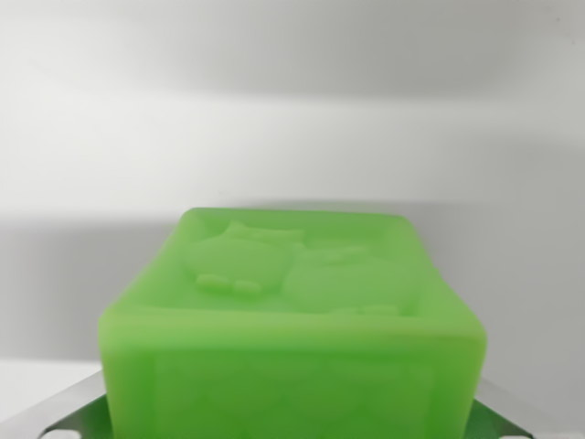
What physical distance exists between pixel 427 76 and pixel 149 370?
8.0 cm

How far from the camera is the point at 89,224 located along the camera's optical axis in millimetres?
112

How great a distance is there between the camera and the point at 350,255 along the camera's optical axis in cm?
8.7

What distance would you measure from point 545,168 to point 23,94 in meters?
0.12

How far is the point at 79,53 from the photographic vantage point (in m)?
0.10

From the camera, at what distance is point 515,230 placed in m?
0.11

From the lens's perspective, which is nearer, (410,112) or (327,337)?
(327,337)

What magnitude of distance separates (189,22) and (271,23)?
1.7cm

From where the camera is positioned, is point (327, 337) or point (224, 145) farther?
point (224, 145)

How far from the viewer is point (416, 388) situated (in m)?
0.07

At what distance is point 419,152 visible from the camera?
106 mm

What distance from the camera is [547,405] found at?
0.13 metres

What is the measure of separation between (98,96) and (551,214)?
0.352 feet

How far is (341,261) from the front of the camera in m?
0.09

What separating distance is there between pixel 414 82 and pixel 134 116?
62 mm

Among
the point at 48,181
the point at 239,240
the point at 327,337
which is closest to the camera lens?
the point at 327,337

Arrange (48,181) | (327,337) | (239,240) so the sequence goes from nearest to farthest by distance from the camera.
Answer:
(327,337), (239,240), (48,181)

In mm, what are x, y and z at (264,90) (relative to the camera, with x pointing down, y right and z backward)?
(-29, -7, -102)

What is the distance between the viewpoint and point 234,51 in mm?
100

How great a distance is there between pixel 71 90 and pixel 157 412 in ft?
0.23

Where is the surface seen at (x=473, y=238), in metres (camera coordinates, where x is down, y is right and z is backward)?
(0.004, 0.042, -0.112)

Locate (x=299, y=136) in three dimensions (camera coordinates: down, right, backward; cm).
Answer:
(-1.9, 0.0, -10.5)
